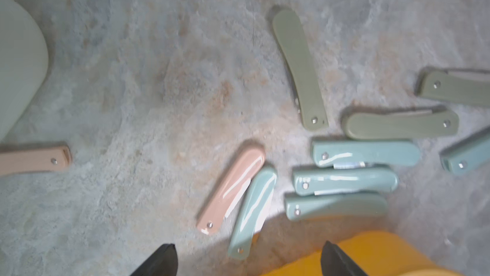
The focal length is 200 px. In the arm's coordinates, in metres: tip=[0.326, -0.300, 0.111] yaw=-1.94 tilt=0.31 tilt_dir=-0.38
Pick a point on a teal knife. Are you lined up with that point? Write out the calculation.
Teal knife: pixel (251, 210)
Spot straight below the gripper: (250, 181)
Error right in the picture ≈ 0.001 m
Error up in the picture ≈ -0.027 m
Picture right, in the arm's axes = (cos(yaw), sin(yaw)) = (cos(-1.94), sin(-1.94)) = (-0.361, -0.933)
Picture up, in the arm's axes = (-sin(yaw), cos(yaw)) = (0.933, -0.361)
Move = error right × picture right + error up × picture up = 0.001 × (-0.361, -0.933) + (-0.027) × (0.933, -0.361) = (-0.026, 0.009) m
New position = tip + move = (0.326, -0.300) + (-0.026, 0.009) = (0.300, -0.291) m
Length of the move = √((-0.026)² + 0.009²) = 0.028 m
Lined up (within 0.02 m)? 0.028 ≥ 0.02, so no
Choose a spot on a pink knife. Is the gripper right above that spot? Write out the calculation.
Pink knife: pixel (232, 189)
Spot straight below the gripper: (250, 181)
Error right in the picture ≈ -0.017 m
Error up in the picture ≈ -0.006 m
Picture right, in the arm's axes = (cos(yaw), sin(yaw)) = (cos(-1.94), sin(-1.94)) = (-0.361, -0.933)
Picture up, in the arm's axes = (-sin(yaw), cos(yaw)) = (0.933, -0.361)
Move = error right × picture right + error up × picture up = -0.017 × (-0.361, -0.933) + (-0.006) × (0.933, -0.361) = (0.001, 0.018) m
New position = tip + move = (0.326, -0.300) + (0.001, 0.018) = (0.327, -0.282) m
Length of the move = √(0.001² + 0.018²) = 0.018 m
Lined up (within 0.02 m)? 0.018 < 0.02, so yes
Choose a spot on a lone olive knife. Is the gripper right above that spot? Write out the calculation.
Lone olive knife: pixel (299, 67)
Spot straight below the gripper: (250, 181)
Error right in the picture ≈ 0.042 m
Error up in the picture ≈ 0.093 m
Picture right, in the arm's axes = (cos(yaw), sin(yaw)) = (cos(-1.94), sin(-1.94)) = (-0.361, -0.933)
Picture up, in the arm's axes = (-sin(yaw), cos(yaw)) = (0.933, -0.361)
Move = error right × picture right + error up × picture up = 0.042 × (-0.361, -0.933) + 0.093 × (0.933, -0.361) = (0.072, -0.073) m
New position = tip + move = (0.326, -0.300) + (0.072, -0.073) = (0.398, -0.373) m
Length of the move = √(0.072² + (-0.073)²) = 0.103 m
Lined up (within 0.02 m)? 0.103 ≥ 0.02, so no
